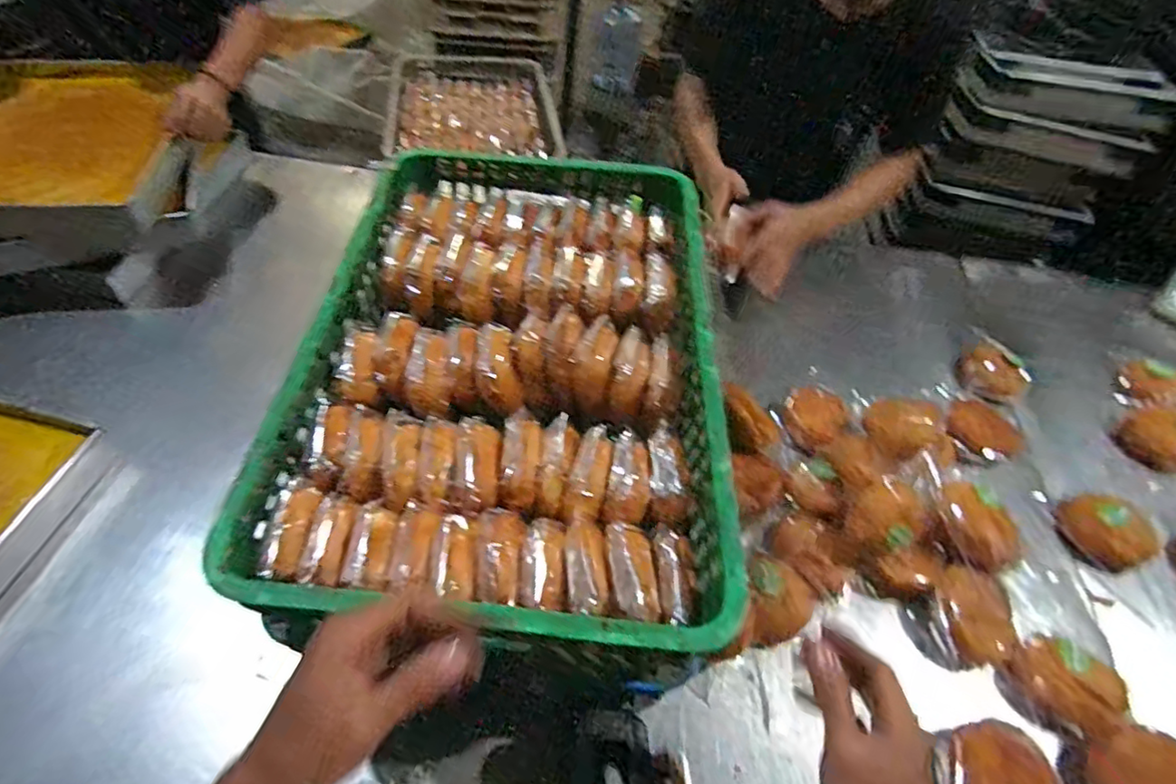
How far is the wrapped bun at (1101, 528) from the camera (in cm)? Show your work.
Edge pixels: (1056, 532), (1157, 532)
Physical span ~ 13.1 cm
Apparent span = 1157 - 1056 = 101 px
Focal length ~ 590 px
Depth = focal length * physical span / apparent span = 590 * 13.1 / 101 = 76.5 cm
